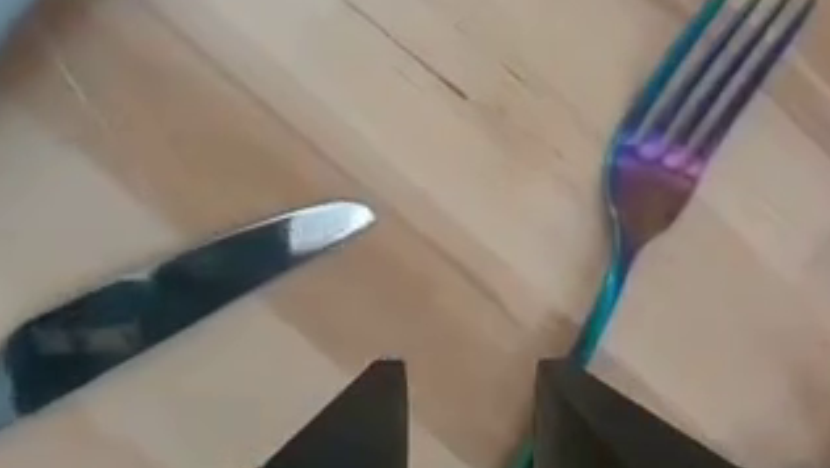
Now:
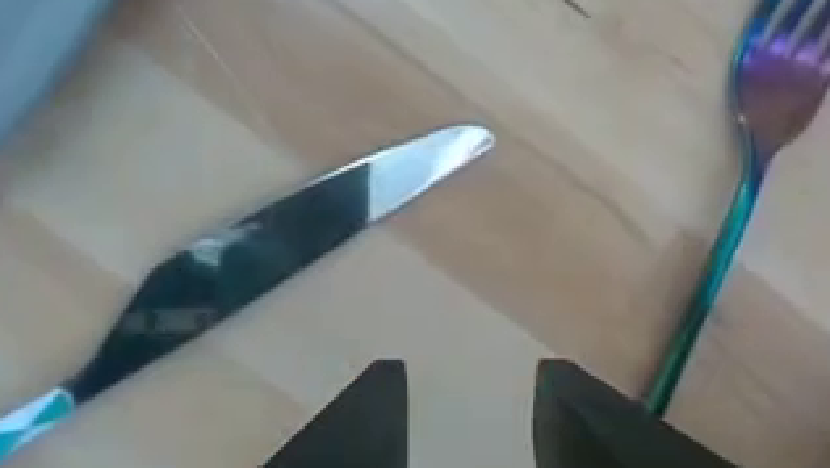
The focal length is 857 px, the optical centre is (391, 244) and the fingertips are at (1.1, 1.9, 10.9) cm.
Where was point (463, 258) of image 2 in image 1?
[334, 333]
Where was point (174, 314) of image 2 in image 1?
[46, 368]
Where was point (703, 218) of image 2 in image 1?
[572, 305]
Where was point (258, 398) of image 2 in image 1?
[124, 463]
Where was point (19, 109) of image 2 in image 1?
out of view
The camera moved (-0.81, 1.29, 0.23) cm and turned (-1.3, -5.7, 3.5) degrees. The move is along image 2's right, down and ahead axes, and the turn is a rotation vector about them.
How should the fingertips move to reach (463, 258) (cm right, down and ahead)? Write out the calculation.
Same point in image 1: (334, 333)
Lens distortion: small
With the camera's turn undone = (334, 333) rotated by (1.3, 5.7, -3.5) degrees = (424, 314)
Parallax in y = 314 - 258 = 56 px
Pixels from centre = 314 - 244 = 70 px
Depth = (focal length * move down - pixels from centre * move ahead) / parallax = (857 * 1.29 - 70 * 0.23) / 56 = (1105.53 - 16.1) / 56 = 1089.43 / 56 = 19.5 cm
Right of the camera = (x - centre x) * depth / focal length = (463 - 391) * 19.5 / 857 = 1.6 cm
Down from the camera = (y - centre y) * depth / focal length = (258 - 244) * 19.5 / 857 = 0.3 cm
Offset = (right, down, depth) - fingertips = (1.6, 0.3, 19.5) - (1.1, 1.9, 10.9) = (0.5, -1.6, 8.6) cm
Between the fingers? no
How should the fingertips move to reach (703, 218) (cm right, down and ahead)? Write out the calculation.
Same point in image 1: (572, 305)
Lens distortion: small
With the camera's turn undone = (572, 305) rotated by (1.3, 5.7, -3.5) degrees = (666, 273)
Parallax in y = 273 - 218 = 55 px
Pixels from centre = 273 - 244 = 29 px
Depth = (focal length * move down - pixels from centre * move ahead) / parallax = (857 * 1.29 - 29 * 0.23) / 55 = (1105.53 - 6.67) / 55 = 1098.86 / 55 = 20.0 cm
Right of the camera = (x - centre x) * depth / focal length = (703 - 391) * 20.0 / 857 = 7.3 cm
Down from the camera = (y - centre y) * depth / focal length = (218 - 244) * 20.0 / 857 = -0.6 cm
Offset = (right, down, depth) - fingertips = (7.3, -0.6, 20.0) - (1.1, 1.9, 10.9) = (6.2, -2.5, 9.1) cm
Between the fingers? no
